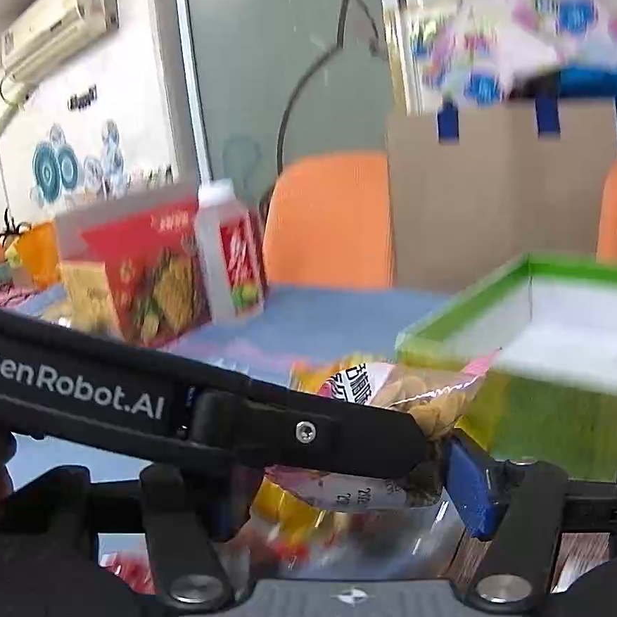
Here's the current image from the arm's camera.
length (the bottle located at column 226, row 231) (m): 0.154
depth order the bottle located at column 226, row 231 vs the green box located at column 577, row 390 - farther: bottle
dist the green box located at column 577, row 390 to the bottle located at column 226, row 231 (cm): 41.2
